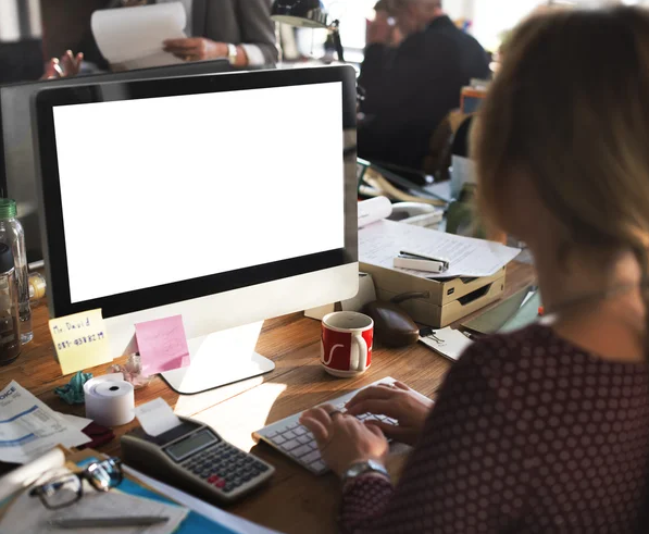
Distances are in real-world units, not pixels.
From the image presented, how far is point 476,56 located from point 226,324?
2.63 metres

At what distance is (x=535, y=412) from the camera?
0.73m

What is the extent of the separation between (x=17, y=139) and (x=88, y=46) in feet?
5.38

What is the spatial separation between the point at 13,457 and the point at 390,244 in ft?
2.95

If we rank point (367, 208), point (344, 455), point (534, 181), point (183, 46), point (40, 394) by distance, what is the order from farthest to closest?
point (183, 46)
point (367, 208)
point (40, 394)
point (344, 455)
point (534, 181)

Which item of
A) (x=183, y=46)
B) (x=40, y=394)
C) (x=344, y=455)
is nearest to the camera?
(x=344, y=455)

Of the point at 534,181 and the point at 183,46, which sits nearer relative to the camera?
the point at 534,181

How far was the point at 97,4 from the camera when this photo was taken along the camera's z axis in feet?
12.4

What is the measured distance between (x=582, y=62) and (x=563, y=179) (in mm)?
101

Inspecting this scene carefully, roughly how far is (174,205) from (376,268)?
50 centimetres

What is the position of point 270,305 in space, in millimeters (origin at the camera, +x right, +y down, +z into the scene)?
(-90, 63, 1285)

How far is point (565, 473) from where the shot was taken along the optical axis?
75 centimetres

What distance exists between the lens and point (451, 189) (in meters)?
2.12

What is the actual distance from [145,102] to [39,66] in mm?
2828

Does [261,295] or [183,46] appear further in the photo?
[183,46]

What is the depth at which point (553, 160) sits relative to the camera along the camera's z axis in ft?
2.18

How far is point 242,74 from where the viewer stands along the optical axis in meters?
1.16

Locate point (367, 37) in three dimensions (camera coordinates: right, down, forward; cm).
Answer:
(24, -126, 424)

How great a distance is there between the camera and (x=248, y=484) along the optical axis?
957mm

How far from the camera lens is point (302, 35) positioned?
5458 mm

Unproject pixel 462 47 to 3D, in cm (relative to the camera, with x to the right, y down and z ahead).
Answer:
(62, -98, 347)

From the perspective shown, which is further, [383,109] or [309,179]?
[383,109]

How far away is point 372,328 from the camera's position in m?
1.30
